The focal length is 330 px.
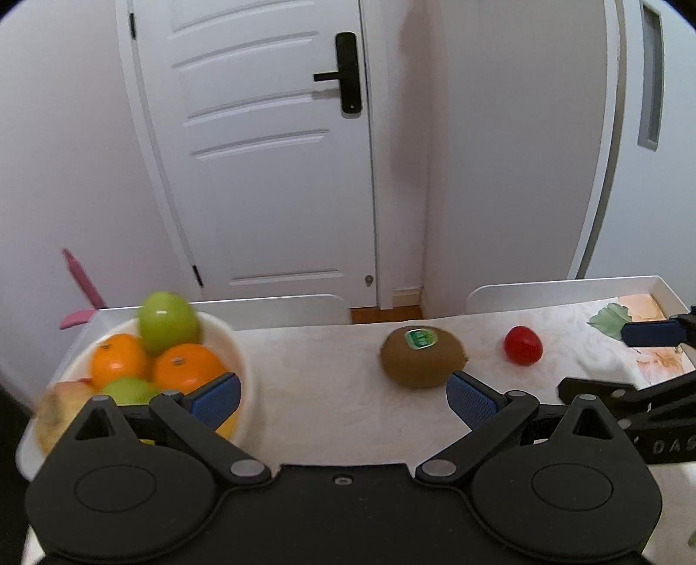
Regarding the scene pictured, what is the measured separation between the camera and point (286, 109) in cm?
87.2

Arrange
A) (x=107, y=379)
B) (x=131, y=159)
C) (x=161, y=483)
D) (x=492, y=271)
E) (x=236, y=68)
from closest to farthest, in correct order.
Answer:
(x=161, y=483)
(x=107, y=379)
(x=492, y=271)
(x=236, y=68)
(x=131, y=159)

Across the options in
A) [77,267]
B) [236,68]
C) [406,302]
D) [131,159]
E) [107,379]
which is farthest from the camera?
[406,302]

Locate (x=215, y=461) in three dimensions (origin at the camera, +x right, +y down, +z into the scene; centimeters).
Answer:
(-2.9, 3.5, 6.2)

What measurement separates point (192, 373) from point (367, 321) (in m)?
1.178

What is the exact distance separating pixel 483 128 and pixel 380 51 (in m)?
0.494

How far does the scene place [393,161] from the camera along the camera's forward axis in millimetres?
985

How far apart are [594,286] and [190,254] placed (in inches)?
51.23

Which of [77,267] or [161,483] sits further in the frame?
[77,267]

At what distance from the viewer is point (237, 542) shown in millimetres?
40

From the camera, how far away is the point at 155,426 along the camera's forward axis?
8.3 centimetres

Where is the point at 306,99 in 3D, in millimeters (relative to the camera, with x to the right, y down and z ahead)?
(-116, -623, 852)

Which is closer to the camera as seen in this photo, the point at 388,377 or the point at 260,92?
the point at 388,377

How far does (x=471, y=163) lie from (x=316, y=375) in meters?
0.597

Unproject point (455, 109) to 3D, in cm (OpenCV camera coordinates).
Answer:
(26.4, -46.1, 64.4)

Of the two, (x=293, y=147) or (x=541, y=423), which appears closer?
(x=541, y=423)

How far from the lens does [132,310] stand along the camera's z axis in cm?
26.8

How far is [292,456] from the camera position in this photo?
0.195 meters

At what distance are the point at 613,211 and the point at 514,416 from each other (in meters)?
0.364

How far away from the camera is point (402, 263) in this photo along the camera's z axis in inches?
49.57

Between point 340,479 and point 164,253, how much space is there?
126.9cm

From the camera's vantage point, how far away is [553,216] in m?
0.354

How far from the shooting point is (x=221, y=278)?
4.228ft
